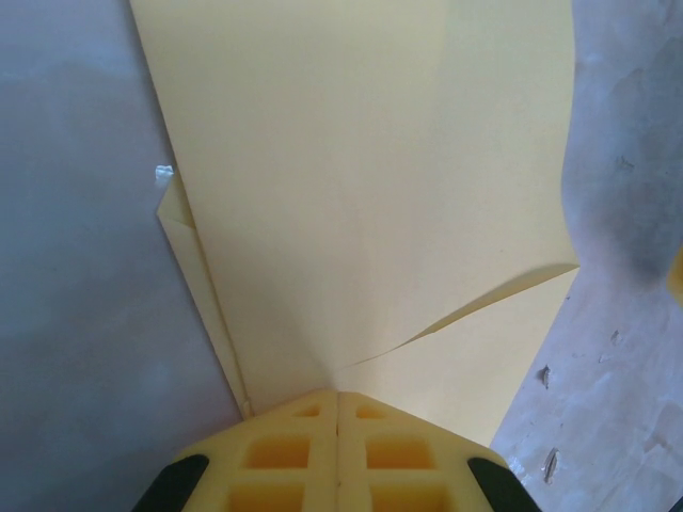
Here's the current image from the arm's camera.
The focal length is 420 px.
Q: Need depth of point 206,37 from the camera.
[1] 7 centimetres [2] 3 centimetres [3] 2 centimetres
A: [1]
Q: Check whether the distance from the camera to point 116,16 exceeds 13 centimetres.
[1] No [2] Yes
A: [1]
Q: Guess how far point 223,123 is from the lens.
[1] 14 centimetres [2] 10 centimetres [3] 20 centimetres [4] 7 centimetres
A: [4]
Q: Camera distance of point 332,374?
[1] 9 centimetres [2] 4 centimetres
A: [1]
